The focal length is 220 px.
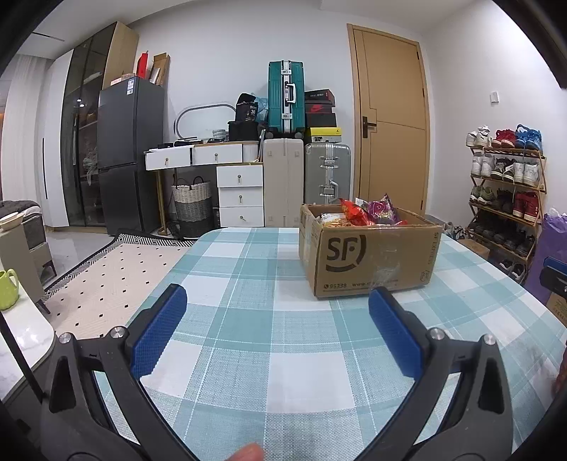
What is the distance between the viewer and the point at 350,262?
0.331 meters

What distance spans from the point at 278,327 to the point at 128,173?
2.291m

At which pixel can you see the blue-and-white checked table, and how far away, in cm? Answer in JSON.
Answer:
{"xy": [269, 319], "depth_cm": 31.1}

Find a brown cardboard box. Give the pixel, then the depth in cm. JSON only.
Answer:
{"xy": [369, 259], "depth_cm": 33.0}

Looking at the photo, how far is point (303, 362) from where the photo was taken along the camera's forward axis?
0.230 metres

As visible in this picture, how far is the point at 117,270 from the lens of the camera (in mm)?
1476

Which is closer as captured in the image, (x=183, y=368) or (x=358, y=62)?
(x=183, y=368)

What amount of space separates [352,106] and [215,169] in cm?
199.8

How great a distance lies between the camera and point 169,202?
8.037ft

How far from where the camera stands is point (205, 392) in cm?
17.8

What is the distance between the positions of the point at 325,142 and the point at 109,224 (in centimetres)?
263.6

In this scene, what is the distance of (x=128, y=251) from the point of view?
182.0cm

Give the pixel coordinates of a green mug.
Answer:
(9, 289)

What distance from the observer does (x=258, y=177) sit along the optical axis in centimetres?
202.2

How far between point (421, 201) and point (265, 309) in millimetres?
3521

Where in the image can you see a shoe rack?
(507, 192)

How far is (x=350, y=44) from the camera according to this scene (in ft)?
7.306

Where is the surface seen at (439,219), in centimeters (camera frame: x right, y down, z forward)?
(246.4, -5.5, 264.8)

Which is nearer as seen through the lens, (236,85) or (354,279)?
(354,279)

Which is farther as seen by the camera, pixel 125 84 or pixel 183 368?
pixel 125 84

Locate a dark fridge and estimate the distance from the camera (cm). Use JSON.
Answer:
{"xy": [128, 156], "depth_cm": 178.7}

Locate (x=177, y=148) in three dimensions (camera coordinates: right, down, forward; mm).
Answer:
(-994, -743, 1916)
